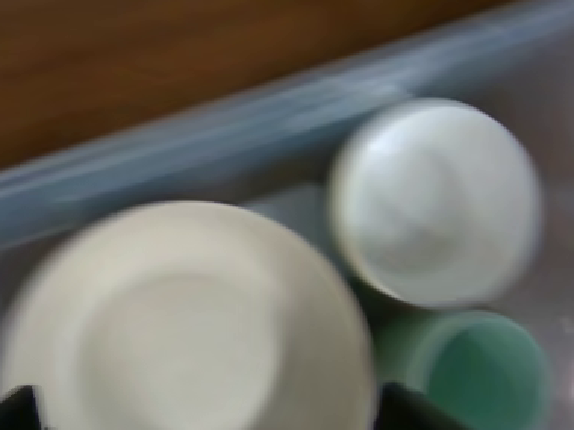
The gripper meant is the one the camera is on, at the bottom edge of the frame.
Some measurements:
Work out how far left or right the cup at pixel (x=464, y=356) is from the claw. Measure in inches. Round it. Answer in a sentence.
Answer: The lateral shift required before the jaws line up with the cup at pixel (x=464, y=356) is 6 in right.
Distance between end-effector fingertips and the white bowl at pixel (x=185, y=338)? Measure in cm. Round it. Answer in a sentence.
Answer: From the end effector fingertips to the white bowl at pixel (x=185, y=338) it is 22 cm.
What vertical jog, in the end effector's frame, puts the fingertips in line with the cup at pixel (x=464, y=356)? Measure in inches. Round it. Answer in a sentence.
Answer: The up/down move of the end effector in its own frame that lines it up with the cup at pixel (x=464, y=356) is 5 in down.
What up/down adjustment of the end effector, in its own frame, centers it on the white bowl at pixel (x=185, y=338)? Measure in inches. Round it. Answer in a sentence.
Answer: The TCP, moving up or down in gripper coordinates to center on the white bowl at pixel (x=185, y=338), needs to go 5 in down.
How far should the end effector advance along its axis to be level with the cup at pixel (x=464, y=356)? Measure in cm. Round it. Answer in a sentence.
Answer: Projected onto the approach axis, the distance from the fingertips to the cup at pixel (x=464, y=356) comes to 17 cm.
